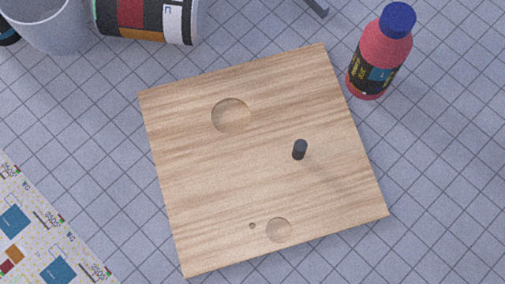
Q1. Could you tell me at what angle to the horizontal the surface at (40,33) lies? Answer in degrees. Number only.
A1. 89

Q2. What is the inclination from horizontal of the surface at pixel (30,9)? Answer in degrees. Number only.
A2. 81

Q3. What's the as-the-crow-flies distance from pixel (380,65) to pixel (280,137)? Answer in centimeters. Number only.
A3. 13

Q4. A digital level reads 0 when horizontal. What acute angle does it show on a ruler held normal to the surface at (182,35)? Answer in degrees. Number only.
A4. 14

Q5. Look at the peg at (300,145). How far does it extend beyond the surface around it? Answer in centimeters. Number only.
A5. 3

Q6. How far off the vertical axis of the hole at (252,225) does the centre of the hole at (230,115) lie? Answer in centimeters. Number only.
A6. 12

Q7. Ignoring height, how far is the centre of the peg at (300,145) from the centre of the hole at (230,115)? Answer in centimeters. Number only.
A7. 8

